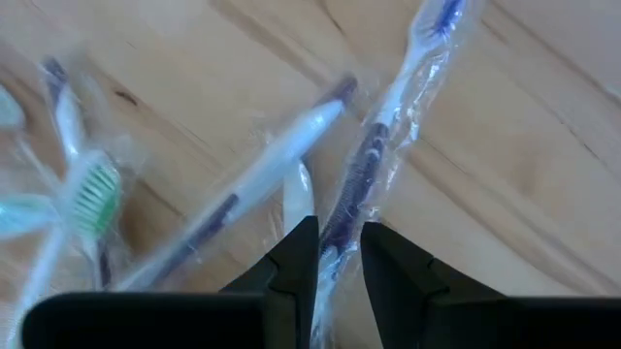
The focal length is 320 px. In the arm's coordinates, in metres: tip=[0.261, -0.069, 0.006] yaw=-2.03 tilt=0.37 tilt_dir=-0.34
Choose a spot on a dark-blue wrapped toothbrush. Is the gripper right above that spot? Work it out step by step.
Dark-blue wrapped toothbrush: pixel (374, 154)
Spot straight below the gripper: (339, 223)
Gap right in the image ≈ 0.014 m
Gap up in the image ≈ 0.028 m
Image right, in the arm's axes = (cos(yaw), sin(yaw)) = (cos(-2.03), sin(-2.03)) = (-0.443, -0.896)
Image up, in the arm's axes = (-sin(yaw), cos(yaw)) = (0.896, -0.443)
Move = gap right * image right + gap up * image up = 0.014 * (-0.443, -0.896) + 0.028 * (0.896, -0.443) = (0.019, -0.025) m
Goal = tip + move = (0.261, -0.069) + (0.019, -0.025) = (0.280, -0.094) m
Length of the move = sqrt(0.019^2 + (-0.025)^2) = 0.031 m
Lined up (within 0.02 m)? 0.031 >= 0.02, so no
